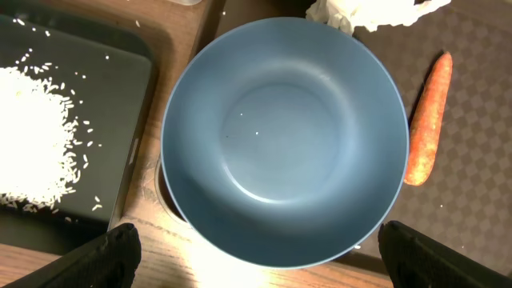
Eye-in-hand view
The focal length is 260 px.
[request] State the lateral offset of the large dark-blue bowl located at (285,135) with respect to the gripper tips. Roughly is fine.
[reply] 3cm to the right
[request] left or right of the jaws: the orange carrot located at (427,120)
[reply] Right
[request] i need the depth for the white tissue located at (347,14)
Roughly is fine.
[reply] 24cm
[request] Align with the black tray located at (114,91): left or right?
[reply] Left
[request] Which direction and how far sideways to align the fingertips with the white tissue located at (347,14)? Roughly is fine.
[reply] 8cm to the right
